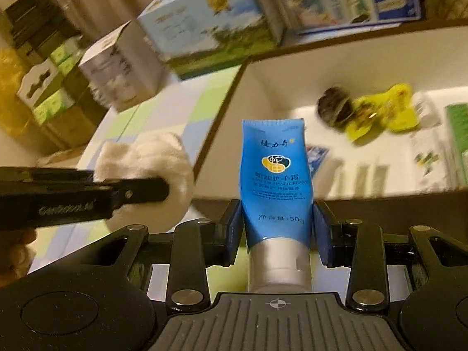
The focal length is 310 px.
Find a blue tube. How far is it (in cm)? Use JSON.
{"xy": [274, 173], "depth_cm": 15.2}
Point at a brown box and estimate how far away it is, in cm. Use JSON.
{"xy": [453, 61], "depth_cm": 37.1}
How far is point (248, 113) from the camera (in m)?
0.44
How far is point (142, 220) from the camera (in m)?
0.22
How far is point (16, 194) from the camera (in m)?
0.12
